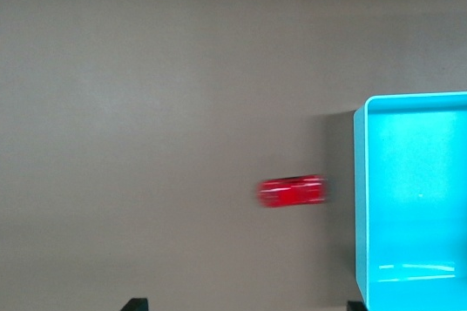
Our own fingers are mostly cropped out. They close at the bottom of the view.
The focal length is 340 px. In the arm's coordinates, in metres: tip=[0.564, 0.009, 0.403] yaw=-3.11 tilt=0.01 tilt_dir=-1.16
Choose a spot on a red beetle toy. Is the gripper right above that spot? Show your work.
Red beetle toy: pixel (291, 192)
Spot straight below the gripper: (265, 195)
Offset right in the picture ≈ 0.044 m
Offset up in the picture ≈ 0.005 m
Picture right, in the arm's axes = (cos(yaw), sin(yaw)) = (cos(-3.11), sin(-3.11)) = (-1.000, -0.032)
Picture up, in the arm's axes = (-sin(yaw), cos(yaw)) = (0.032, -1.000)
Move = offset right × picture right + offset up × picture up = 0.044 × (-1.000, -0.032) + 0.005 × (0.032, -1.000) = (-0.044, -0.006) m
Target = tip + move = (0.564, 0.009) + (-0.044, -0.006) = (0.520, 0.003) m
Length of the move = √((-0.044)² + (-0.006)²) = 0.044 m
Lined up (within 0.02 m)? 0.044 ≥ 0.02, so no
